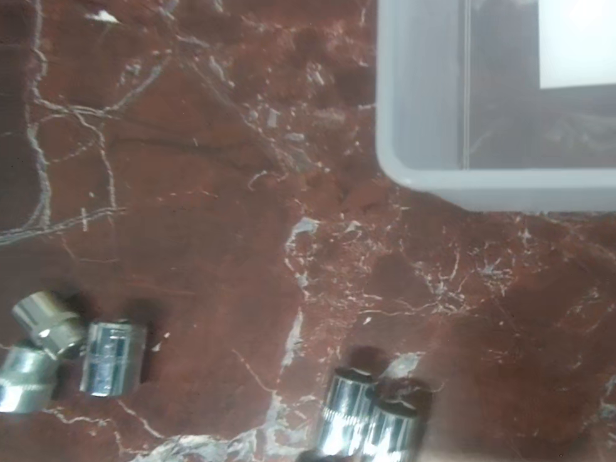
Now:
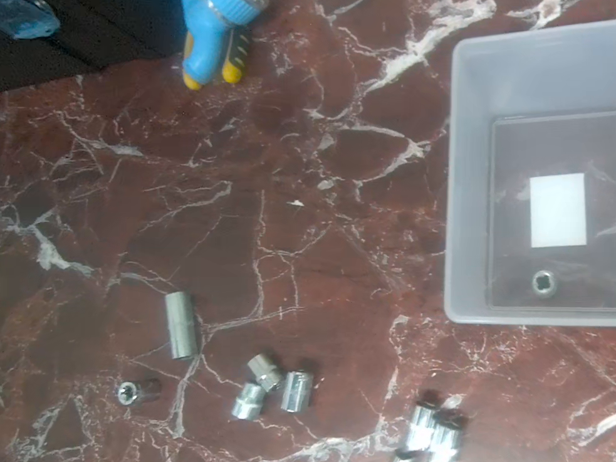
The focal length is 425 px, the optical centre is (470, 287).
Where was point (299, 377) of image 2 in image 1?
[114, 333]
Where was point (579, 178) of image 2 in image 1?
out of view
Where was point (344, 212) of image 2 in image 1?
[195, 32]
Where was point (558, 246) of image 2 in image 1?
[587, 85]
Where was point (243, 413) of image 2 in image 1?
[9, 401]
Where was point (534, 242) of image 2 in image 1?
[545, 79]
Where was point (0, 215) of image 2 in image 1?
out of view
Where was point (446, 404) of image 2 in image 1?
[391, 370]
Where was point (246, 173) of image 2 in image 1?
out of view
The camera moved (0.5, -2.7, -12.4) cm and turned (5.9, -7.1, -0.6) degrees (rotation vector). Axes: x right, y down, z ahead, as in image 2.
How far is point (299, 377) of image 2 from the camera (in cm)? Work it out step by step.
Match in image 1: (114, 333)
Lens distortion: small
Without the rotation = (114, 333) rotated by (-5.9, 7.1, 0.6) degrees = (190, 369)
Shift in x = 190 - 299 = -109 px
Pixels from centre = 190 - 470 = -280 px
Depth = (focal length × move right - pixels from centre × move ahead) / shift = (425 × 0.5 - (-280) × (-12.4)) / (-109) = (212.5 - 3472) / (-109) = -3259.5 / (-109) = 29.9 cm
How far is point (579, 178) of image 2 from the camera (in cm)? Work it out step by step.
Match in image 1: out of view, so can't triangulate
Depth by eye ≈ 28.1 cm
